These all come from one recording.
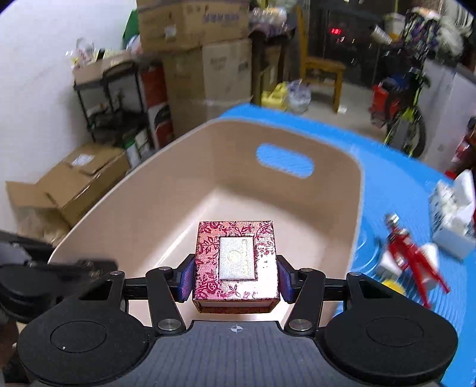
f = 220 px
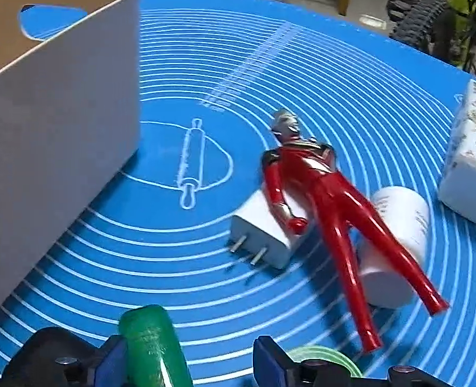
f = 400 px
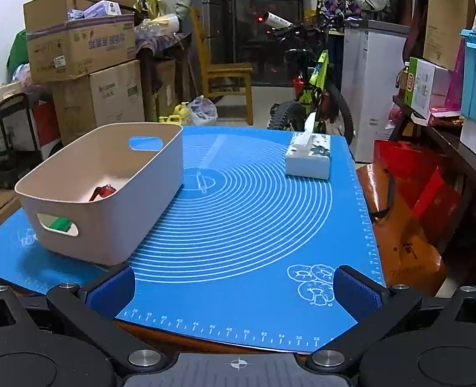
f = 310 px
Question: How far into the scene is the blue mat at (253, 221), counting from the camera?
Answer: 51.3 cm

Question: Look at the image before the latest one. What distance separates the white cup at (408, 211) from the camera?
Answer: 20.5 cm

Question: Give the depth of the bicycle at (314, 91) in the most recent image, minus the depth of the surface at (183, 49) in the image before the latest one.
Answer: 87.4 cm

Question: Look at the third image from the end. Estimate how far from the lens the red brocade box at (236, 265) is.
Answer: 11.9 cm

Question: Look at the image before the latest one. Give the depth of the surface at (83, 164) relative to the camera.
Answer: 20.0 cm

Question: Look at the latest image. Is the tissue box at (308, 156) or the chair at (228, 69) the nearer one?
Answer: The tissue box

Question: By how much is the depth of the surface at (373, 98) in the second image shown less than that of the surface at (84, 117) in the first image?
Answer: 57.6 cm

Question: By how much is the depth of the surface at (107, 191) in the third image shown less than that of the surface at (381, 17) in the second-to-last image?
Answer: 129.4 cm

